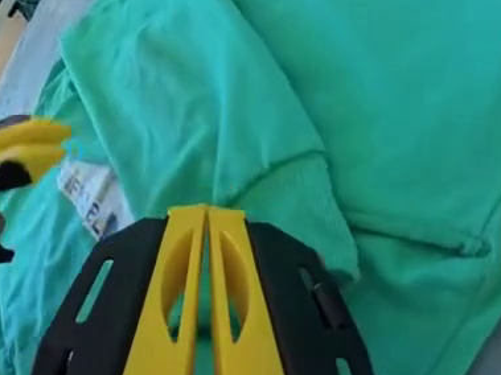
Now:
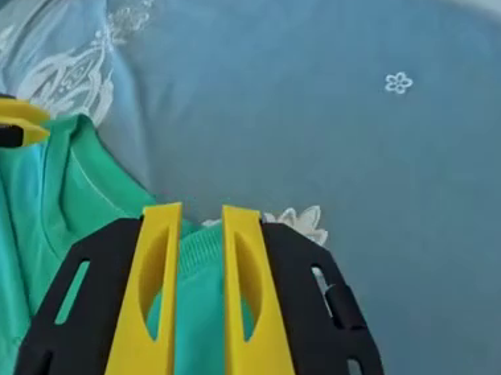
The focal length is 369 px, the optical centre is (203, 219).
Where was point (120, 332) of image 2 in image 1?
moved
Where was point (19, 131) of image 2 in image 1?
moved
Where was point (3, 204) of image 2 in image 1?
out of view
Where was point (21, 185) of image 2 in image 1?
out of view
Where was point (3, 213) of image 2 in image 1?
out of view
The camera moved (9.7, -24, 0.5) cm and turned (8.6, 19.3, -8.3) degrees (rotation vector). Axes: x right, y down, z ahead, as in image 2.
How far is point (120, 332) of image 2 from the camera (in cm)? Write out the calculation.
In image 1: it moved, so can't triangulate
Depth ≈ 7.6 cm
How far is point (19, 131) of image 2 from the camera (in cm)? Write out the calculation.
In image 1: it moved, so can't triangulate
Depth ≈ 26.4 cm
